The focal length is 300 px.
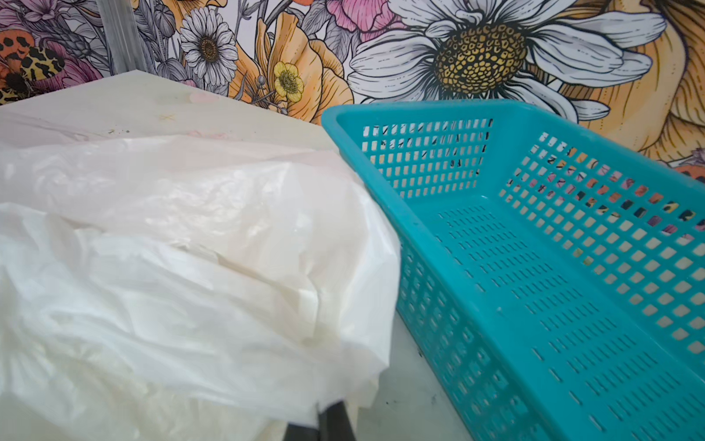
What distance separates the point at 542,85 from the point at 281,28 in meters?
0.372

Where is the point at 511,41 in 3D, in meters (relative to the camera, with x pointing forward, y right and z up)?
(0.383, 0.189, 0.202)

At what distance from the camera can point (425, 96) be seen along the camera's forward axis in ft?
1.461

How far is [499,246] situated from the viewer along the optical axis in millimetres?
328

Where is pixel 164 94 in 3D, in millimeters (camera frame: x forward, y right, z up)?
(475, -327, 204)

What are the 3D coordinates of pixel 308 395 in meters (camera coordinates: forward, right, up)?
(0.080, -0.012, -0.045)

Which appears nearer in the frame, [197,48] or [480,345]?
[480,345]

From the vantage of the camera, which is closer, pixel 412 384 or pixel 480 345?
pixel 480 345

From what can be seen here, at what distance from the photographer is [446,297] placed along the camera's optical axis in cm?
16.3

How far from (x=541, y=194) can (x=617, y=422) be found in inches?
7.75

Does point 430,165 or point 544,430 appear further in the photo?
point 430,165

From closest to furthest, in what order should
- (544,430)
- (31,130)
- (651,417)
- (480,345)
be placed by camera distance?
(544,430), (480,345), (651,417), (31,130)

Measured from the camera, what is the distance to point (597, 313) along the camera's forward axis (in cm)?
28.6

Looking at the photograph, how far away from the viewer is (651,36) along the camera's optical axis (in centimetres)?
34.8

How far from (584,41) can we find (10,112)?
737mm

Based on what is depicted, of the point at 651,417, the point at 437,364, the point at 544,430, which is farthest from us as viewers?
the point at 651,417

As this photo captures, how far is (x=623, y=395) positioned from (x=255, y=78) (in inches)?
22.90

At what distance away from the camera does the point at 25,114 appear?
0.361m

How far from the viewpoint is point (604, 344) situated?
262 mm

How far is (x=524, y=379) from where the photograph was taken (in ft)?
0.365

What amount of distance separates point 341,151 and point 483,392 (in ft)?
0.504

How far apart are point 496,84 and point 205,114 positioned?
425 mm

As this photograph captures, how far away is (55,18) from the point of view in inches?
17.10
